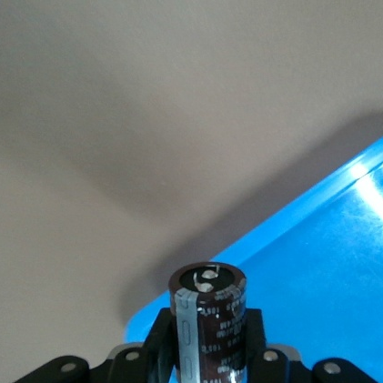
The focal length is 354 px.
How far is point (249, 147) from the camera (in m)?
0.238
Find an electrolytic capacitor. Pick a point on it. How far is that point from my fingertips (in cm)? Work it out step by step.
Where the fingertips would meet: at (210, 340), depth ~ 16.4 cm
Electrolytic capacitor: at (208, 330), depth ~ 12.6 cm
Ahead = object depth - fingertip depth = 12.6 - 16.4 = -3.8 cm
Right of the fingertips ~ 0.2 cm
Down from the fingertips ~ -1.8 cm
Straight-line distance = sqrt(ahead**2 + right**2 + down**2) = sqrt((-3.8)**2 + 0.2**2 + (-1.8)**2) = 4.2 cm
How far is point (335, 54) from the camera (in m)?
0.218
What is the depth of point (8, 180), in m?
0.248
